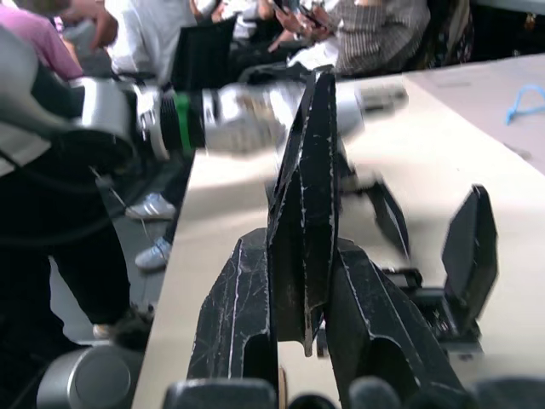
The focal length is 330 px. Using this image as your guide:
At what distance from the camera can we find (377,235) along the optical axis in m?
0.292

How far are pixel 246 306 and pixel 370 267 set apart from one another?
30mm

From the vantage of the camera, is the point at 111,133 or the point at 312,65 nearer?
the point at 111,133

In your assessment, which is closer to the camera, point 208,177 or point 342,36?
point 208,177

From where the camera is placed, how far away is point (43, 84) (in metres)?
0.262

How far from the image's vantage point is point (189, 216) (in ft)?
1.181

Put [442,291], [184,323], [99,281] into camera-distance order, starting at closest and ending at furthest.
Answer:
1. [442,291]
2. [184,323]
3. [99,281]

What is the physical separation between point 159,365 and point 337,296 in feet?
0.645

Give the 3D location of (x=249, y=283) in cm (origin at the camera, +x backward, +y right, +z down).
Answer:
(-6.6, -0.5, 1.6)

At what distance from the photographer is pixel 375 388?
53 mm

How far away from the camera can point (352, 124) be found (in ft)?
0.903

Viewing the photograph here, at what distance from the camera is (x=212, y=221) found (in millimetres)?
349

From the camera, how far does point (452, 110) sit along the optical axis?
501mm

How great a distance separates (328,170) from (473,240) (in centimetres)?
9.1

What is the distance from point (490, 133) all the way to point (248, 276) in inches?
18.75

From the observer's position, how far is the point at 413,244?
0.278 metres

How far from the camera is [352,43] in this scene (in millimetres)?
1077

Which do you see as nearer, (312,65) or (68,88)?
(68,88)

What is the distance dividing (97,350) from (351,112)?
34.9 cm

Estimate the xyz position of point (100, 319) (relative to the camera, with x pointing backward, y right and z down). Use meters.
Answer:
(-0.998, -0.530, 0.355)

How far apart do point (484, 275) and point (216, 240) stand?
0.235m

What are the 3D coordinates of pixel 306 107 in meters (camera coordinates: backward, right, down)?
(-0.079, 0.008, -0.022)

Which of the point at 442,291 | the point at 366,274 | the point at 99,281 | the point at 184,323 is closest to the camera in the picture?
the point at 366,274
